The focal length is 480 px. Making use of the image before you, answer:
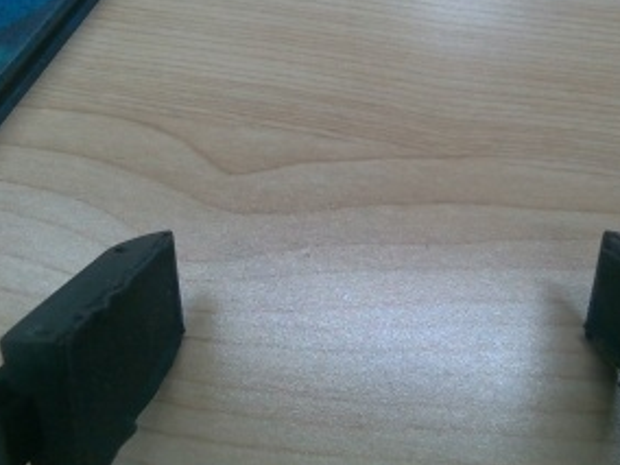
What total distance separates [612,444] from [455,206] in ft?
0.189

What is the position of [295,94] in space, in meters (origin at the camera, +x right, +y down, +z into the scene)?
(-0.004, -0.038, 0.131)

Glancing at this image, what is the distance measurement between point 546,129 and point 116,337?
0.112m

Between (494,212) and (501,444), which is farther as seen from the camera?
(494,212)

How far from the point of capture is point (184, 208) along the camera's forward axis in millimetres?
115

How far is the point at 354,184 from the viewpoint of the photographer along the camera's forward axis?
11.6 centimetres

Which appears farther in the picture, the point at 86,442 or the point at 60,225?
the point at 60,225

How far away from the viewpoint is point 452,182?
0.115m

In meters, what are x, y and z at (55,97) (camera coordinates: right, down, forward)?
(-0.070, -0.038, 0.135)

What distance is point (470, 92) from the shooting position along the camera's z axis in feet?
0.419

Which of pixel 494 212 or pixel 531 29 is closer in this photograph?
pixel 494 212

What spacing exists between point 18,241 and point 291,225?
63 millimetres

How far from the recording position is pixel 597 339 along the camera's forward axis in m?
0.091

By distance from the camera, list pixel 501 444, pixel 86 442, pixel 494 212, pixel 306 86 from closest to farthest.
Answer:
pixel 86 442 → pixel 501 444 → pixel 494 212 → pixel 306 86

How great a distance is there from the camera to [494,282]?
102mm

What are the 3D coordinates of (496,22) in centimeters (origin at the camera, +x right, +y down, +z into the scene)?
(5.7, -6.4, 14.0)

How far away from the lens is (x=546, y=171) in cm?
11.5

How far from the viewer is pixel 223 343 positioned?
0.100m

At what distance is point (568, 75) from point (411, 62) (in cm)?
4.5

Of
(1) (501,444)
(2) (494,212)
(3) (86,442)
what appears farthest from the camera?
(2) (494,212)

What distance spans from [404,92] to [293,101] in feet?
0.101

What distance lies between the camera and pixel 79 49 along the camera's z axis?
0.143 m
